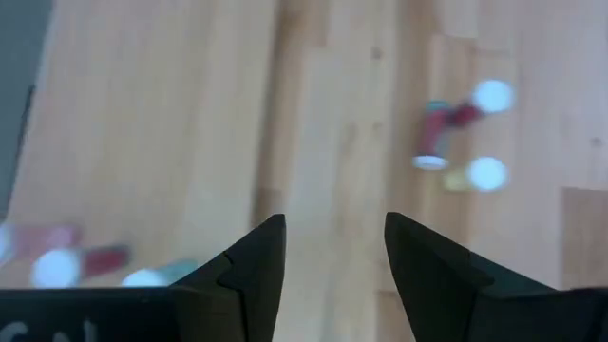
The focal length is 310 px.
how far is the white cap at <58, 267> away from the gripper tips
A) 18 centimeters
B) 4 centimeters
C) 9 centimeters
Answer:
A
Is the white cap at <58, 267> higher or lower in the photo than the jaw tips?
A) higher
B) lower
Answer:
B
